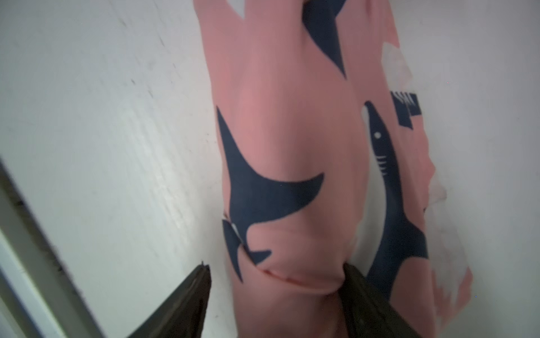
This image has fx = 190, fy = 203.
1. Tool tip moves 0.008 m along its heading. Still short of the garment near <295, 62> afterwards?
Yes
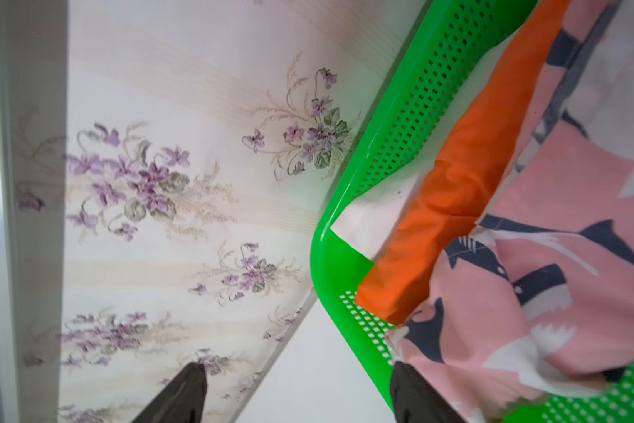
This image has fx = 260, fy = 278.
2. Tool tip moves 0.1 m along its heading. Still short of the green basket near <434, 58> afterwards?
Yes
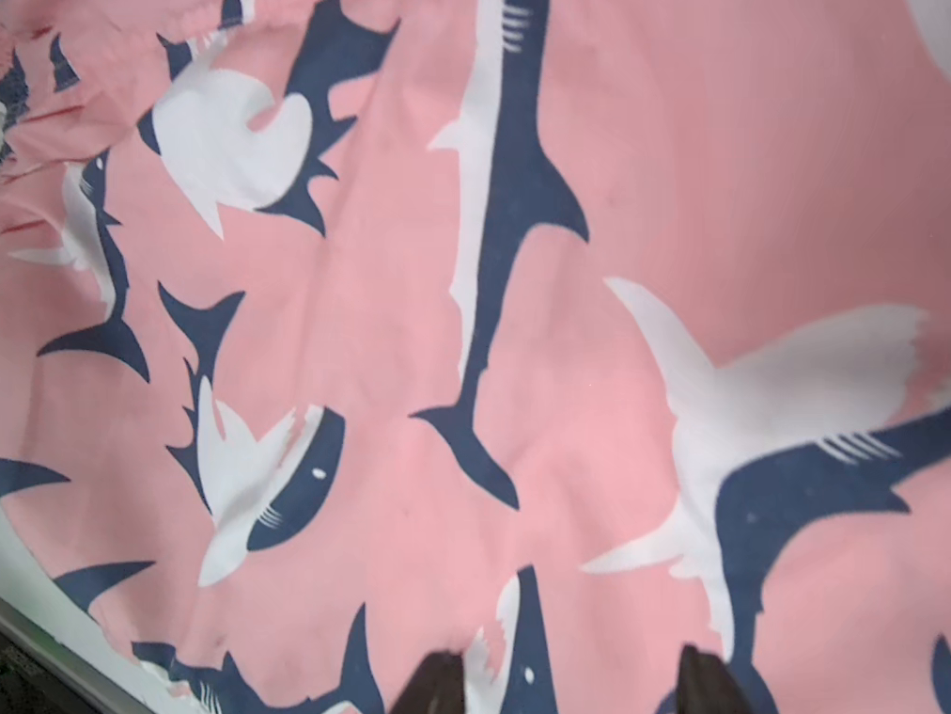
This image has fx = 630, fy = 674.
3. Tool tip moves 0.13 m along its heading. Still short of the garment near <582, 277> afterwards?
No
